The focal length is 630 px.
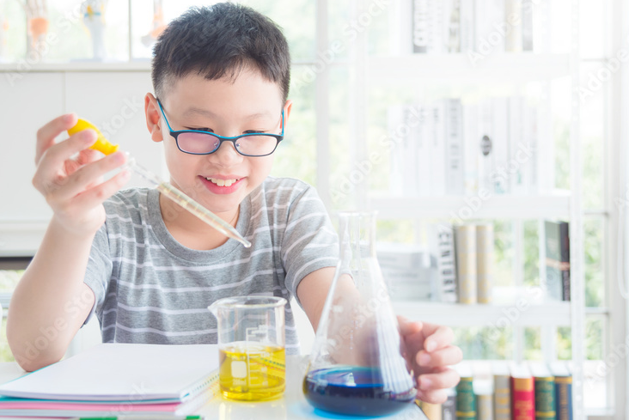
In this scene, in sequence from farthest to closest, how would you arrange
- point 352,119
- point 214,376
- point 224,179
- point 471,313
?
point 352,119
point 471,313
point 224,179
point 214,376

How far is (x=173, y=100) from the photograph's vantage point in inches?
37.9

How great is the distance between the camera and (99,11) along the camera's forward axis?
2.15 metres

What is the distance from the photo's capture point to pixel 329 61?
97.7 inches

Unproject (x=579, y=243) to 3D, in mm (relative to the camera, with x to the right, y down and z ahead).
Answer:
(773, 96, 1905)

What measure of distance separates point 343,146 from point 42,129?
2.01 m

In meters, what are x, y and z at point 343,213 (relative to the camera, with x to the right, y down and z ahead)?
(0.03, 0.00, 0.62)

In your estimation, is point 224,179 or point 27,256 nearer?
point 224,179

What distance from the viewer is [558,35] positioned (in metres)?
2.54

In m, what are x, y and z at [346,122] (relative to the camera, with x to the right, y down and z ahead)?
(0.13, -0.36, 2.58)

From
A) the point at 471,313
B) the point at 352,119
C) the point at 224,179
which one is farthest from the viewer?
the point at 352,119

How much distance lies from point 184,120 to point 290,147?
176 cm

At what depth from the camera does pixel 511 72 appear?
6.38ft

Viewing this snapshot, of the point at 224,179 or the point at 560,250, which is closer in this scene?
the point at 224,179

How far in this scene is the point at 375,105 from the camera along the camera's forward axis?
2.65 metres

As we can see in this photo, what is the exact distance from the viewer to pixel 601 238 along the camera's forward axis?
253cm

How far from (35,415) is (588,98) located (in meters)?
2.40

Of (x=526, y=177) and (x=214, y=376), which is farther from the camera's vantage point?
(x=526, y=177)

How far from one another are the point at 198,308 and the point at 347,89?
1670 mm

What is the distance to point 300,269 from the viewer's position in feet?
3.31

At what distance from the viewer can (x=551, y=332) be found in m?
2.46

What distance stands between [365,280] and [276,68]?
500 millimetres

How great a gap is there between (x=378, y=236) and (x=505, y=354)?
2.24 feet
